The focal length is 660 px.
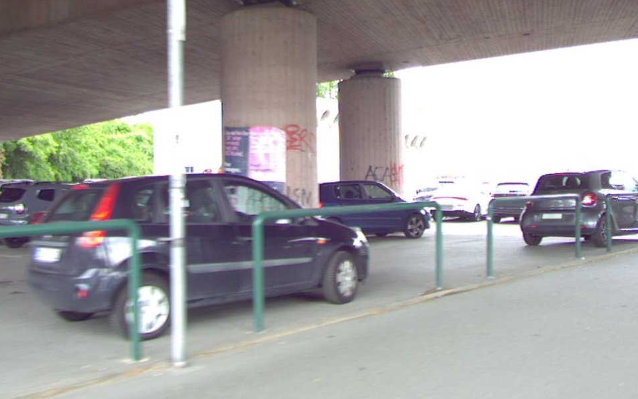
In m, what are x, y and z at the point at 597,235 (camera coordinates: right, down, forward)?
(5.26, 0.64, 13.13)

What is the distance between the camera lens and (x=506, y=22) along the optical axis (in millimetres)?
16239

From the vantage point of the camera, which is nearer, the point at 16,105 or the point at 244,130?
the point at 244,130

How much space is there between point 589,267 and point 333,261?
444 cm

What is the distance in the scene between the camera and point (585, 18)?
16.5 metres

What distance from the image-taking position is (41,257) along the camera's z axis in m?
5.96

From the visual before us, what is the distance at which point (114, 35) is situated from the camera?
15282 millimetres

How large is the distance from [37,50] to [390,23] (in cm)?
890

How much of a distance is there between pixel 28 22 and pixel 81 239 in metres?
10.7

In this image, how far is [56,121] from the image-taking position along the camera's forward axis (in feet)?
88.9

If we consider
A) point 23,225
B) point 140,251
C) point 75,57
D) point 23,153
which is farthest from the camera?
point 23,153

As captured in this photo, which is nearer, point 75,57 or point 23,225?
point 23,225

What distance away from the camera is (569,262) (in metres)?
10.2

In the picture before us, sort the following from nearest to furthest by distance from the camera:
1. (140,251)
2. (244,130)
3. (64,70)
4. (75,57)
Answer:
(140,251)
(244,130)
(75,57)
(64,70)

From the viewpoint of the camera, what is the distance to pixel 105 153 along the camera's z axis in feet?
212

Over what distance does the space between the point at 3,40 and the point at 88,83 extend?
198 inches

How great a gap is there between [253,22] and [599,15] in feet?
29.2

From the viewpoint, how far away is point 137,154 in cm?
7189

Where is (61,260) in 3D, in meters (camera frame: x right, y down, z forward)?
(-2.27, 0.52, 5.67)

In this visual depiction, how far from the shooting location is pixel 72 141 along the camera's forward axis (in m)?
55.3

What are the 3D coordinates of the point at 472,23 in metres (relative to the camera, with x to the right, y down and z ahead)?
(3.70, -4.13, 16.25)

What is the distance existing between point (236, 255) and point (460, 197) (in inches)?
817
